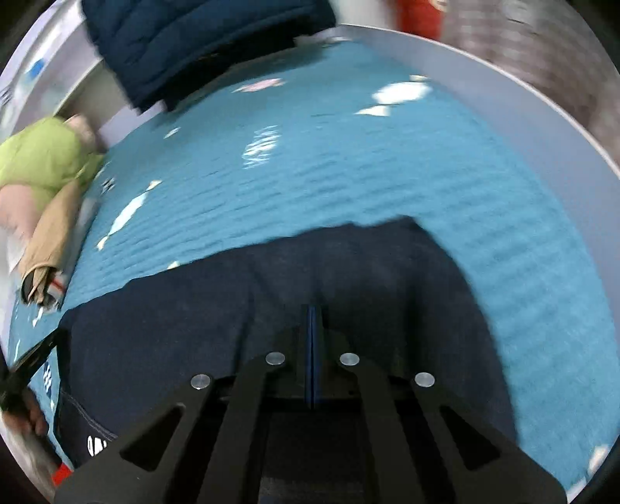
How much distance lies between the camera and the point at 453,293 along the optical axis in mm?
112

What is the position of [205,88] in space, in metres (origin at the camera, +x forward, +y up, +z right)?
(0.577, 0.533, -0.333)

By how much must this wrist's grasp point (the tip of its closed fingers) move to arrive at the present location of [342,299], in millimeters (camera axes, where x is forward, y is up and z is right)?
(2, 11, 17)

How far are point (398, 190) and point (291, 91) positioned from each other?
0.29 metres

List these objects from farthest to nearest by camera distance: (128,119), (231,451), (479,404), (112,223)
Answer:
(128,119) → (112,223) → (479,404) → (231,451)

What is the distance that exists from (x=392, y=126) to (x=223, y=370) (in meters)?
0.26

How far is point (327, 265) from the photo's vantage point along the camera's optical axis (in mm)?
146

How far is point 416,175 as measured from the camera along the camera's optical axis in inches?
6.51

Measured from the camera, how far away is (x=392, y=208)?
15.7 cm

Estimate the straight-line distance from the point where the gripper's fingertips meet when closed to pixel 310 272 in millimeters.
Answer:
31

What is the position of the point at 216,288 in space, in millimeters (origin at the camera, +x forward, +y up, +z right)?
(159, -24, -66)

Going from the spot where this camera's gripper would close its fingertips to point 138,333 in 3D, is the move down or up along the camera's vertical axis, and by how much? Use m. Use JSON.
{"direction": "down", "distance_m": 0.031}

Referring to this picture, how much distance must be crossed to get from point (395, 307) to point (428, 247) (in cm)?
4.3

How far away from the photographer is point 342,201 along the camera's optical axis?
17.5cm

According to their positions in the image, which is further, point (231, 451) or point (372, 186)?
point (372, 186)

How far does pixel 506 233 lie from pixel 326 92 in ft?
1.00

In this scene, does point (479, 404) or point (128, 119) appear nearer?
point (479, 404)

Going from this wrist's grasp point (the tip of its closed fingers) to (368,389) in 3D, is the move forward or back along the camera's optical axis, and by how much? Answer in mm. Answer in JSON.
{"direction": "back", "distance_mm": 67}

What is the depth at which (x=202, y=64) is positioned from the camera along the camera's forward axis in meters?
0.45

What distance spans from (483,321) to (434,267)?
0.04 m

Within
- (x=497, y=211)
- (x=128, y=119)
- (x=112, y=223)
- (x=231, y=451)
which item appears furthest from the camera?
(x=128, y=119)

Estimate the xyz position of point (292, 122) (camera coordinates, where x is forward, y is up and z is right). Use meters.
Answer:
(0.263, 0.164, -0.021)

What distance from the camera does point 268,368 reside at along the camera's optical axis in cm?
7.3

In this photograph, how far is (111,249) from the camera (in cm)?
25.8

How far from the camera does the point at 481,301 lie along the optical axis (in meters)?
0.11

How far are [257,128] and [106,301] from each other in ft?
0.93

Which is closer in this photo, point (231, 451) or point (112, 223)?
point (231, 451)
